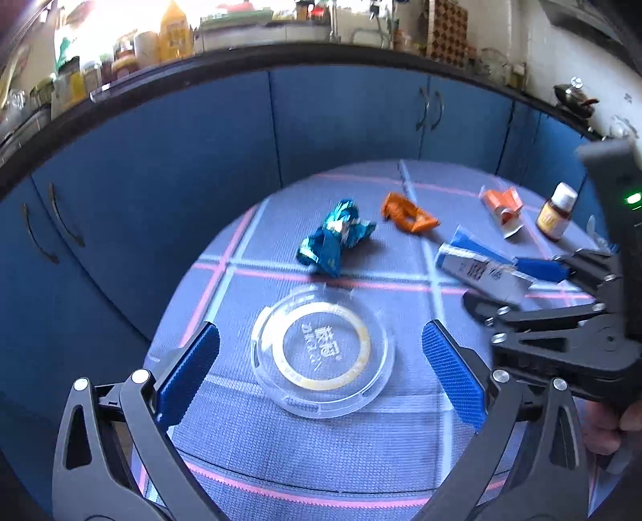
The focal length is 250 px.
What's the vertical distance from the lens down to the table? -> 14.3 cm
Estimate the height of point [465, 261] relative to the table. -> 1.8 cm
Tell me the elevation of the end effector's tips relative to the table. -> 2.5 cm
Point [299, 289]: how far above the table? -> 0.0 cm
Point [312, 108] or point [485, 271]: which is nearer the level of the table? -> Point [485, 271]
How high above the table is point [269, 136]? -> 3.2 cm
